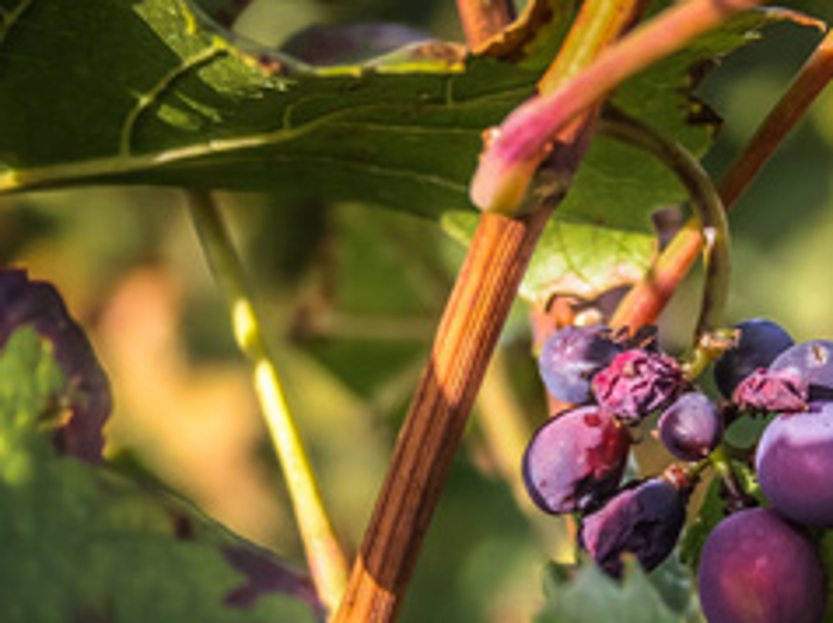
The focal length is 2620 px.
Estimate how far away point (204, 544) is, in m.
0.258
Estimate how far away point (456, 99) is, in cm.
30.4
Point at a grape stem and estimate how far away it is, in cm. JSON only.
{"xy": [271, 400], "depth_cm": 32.3}
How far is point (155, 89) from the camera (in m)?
0.308
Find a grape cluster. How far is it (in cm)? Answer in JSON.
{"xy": [694, 432], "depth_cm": 29.1}
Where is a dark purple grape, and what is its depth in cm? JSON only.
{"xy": [761, 582], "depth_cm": 28.4}
